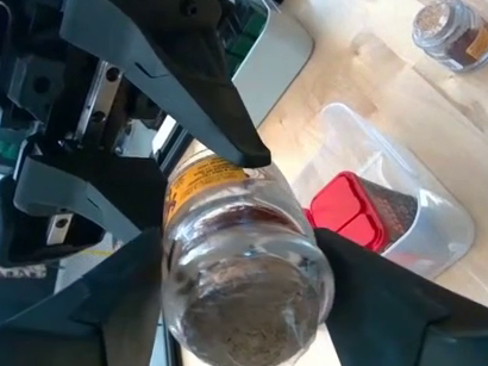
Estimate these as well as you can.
Query: how big is the small round spice jar at pixel 456,36 lengthwise
Report lengths in cm. Tell me briefly.
Result: At full length, the small round spice jar at pixel 456,36 measures close to 6.4 centimetres.
